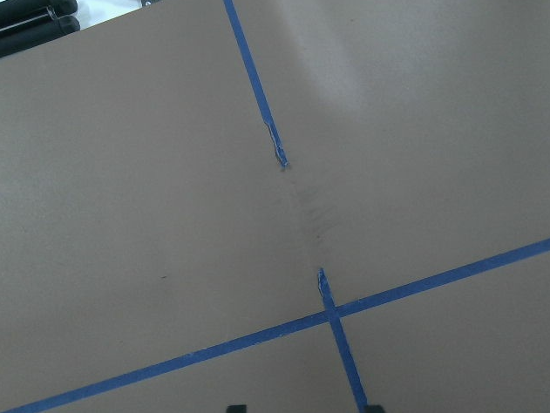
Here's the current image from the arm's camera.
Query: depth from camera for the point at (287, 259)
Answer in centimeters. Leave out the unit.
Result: 38.4
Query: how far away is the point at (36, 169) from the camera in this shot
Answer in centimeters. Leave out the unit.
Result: 45.1
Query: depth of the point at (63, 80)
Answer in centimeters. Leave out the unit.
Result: 47.8
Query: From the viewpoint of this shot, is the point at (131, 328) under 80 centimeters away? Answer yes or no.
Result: Yes.
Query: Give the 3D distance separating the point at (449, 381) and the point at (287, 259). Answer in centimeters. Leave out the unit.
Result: 17.2
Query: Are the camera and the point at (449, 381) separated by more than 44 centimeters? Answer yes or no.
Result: No.
